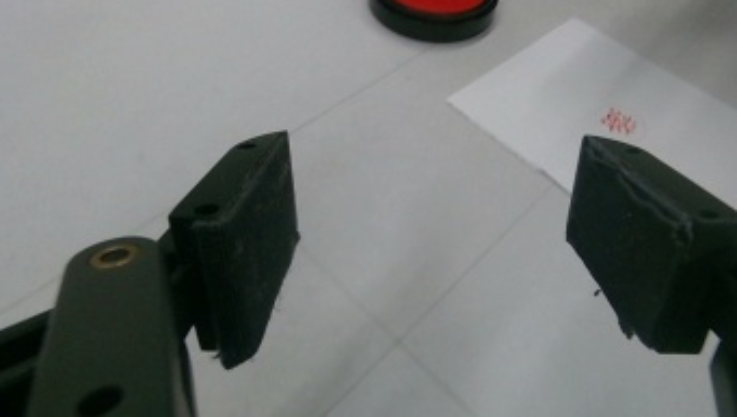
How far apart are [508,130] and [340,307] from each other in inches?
4.29

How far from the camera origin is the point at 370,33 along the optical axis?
23.9 centimetres

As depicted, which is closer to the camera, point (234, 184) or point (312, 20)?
point (234, 184)

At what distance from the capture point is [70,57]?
0.722 ft

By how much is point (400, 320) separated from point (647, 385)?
8.1 centimetres

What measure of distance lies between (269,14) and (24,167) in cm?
13.0

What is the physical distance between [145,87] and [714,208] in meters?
0.21

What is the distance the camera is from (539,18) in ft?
0.83

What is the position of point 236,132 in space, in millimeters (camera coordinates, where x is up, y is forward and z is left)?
(31, 198, 54)

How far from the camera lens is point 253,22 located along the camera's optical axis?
240 mm

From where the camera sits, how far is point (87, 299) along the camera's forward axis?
0.209 feet

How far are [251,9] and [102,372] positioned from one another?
0.23 m

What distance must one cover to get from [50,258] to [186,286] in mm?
116

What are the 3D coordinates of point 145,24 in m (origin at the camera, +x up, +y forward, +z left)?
(0.089, 0.235, 0.107)

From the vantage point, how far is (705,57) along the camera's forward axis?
9.45 inches

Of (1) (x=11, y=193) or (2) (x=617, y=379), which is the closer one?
(2) (x=617, y=379)

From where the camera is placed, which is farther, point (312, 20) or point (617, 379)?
point (312, 20)

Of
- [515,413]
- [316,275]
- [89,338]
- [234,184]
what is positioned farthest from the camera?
[316,275]

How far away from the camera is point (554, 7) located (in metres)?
0.26

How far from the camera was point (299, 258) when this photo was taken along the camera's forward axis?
166 millimetres

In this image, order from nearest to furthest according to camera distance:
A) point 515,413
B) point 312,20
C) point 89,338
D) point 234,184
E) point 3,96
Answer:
1. point 89,338
2. point 234,184
3. point 515,413
4. point 3,96
5. point 312,20

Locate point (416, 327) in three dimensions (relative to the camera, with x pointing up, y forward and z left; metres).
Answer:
(-0.039, 0.153, -0.016)

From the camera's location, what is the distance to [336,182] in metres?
0.18
